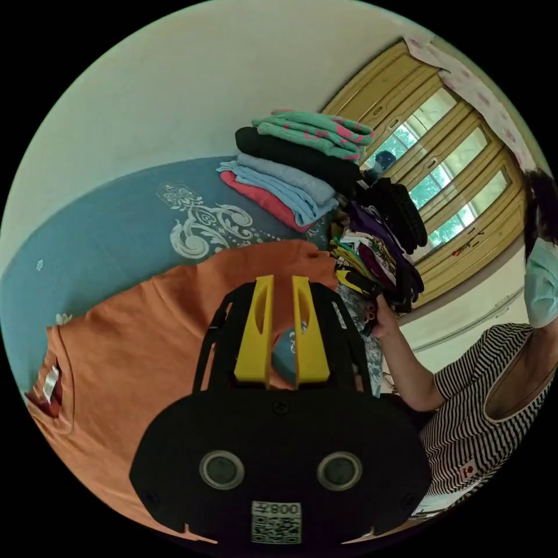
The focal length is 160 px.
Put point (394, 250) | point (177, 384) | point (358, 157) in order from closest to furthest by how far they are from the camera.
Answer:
point (177, 384), point (358, 157), point (394, 250)

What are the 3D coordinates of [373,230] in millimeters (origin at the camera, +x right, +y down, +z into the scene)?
(414, -238, 639)

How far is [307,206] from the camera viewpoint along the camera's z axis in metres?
0.612

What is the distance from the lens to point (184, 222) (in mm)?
456

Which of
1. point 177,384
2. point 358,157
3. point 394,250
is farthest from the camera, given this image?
point 394,250

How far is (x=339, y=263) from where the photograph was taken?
2.430ft

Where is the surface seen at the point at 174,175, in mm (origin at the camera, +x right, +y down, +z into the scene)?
(-457, -466, 518)

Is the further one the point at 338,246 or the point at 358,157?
the point at 338,246

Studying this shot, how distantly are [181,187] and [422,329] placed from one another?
3030mm

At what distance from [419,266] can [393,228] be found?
1044 millimetres

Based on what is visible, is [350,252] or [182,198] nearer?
[182,198]

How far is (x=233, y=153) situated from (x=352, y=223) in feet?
2.688

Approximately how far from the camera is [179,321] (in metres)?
0.317

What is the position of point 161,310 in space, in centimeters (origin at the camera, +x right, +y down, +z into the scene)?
(-26.4, 6.0, 30.3)

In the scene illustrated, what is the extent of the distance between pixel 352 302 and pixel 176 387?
0.707m

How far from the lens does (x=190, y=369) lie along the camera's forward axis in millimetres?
286

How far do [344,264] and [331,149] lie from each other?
498mm

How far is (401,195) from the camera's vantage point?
0.830 meters

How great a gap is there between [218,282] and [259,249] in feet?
0.593

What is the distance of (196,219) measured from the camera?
48.6 cm

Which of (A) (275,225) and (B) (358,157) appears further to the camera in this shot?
(A) (275,225)

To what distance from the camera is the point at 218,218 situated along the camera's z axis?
541 mm

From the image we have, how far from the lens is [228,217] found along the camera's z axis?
22.35 inches
